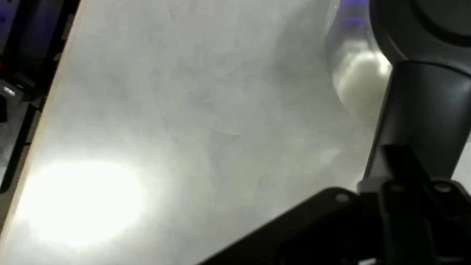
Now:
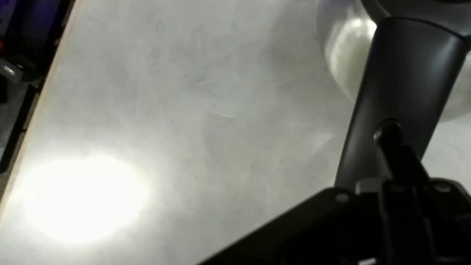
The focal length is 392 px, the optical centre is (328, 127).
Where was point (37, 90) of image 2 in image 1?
[38, 109]
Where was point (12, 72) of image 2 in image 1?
[11, 93]
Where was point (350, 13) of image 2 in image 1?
[363, 47]
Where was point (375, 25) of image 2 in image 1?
[390, 65]
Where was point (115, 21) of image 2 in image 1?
[115, 39]
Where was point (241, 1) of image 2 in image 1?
[243, 18]
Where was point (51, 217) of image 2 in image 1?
[56, 237]
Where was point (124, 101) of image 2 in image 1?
[127, 119]
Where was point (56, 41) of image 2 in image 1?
[56, 56]
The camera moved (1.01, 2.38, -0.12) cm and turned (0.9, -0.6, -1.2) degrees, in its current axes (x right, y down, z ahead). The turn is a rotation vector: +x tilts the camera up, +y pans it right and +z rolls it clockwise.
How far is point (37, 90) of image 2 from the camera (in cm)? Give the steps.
In image 1: (38, 109)
Lens distortion: small
With the camera's turn undone = (38, 109) rotated by (-0.9, 0.6, 1.2) degrees = (45, 109)
Parallax in y = 109 - 90 = 19 px
Pixels from centre = 109 - 127 = -18 px
Depth = (focal length × move down - pixels from centre × move ahead) / parallax = (392 × 2.38 - (-18) × (-0.12)) / 19 = (932.96 - 2.16) / 19 = 930.8 / 19 = 49.0 cm
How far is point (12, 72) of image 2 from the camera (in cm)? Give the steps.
In image 1: (11, 93)
Lens distortion: small
With the camera's turn undone = (11, 93) rotated by (-0.9, 0.6, 1.2) degrees = (19, 93)
Parallax in y = 93 - 72 = 21 px
Pixels from centre = 93 - 127 = -34 px
Depth = (focal length × move down - pixels from centre × move ahead) / parallax = (392 × 2.38 - (-34) × (-0.12)) / 21 = (932.96 - 4.08) / 21 = 928.88 / 21 = 44.2 cm
